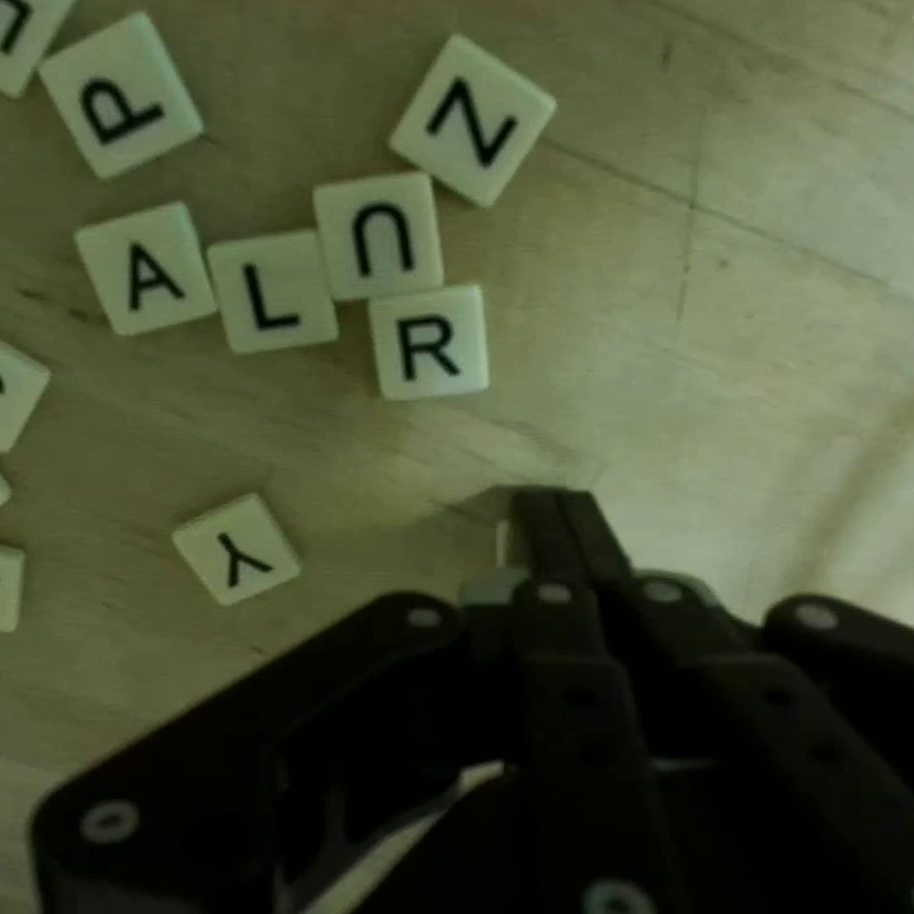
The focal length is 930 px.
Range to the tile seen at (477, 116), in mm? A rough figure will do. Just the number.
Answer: 139
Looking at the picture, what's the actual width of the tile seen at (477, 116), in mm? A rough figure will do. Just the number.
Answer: 19
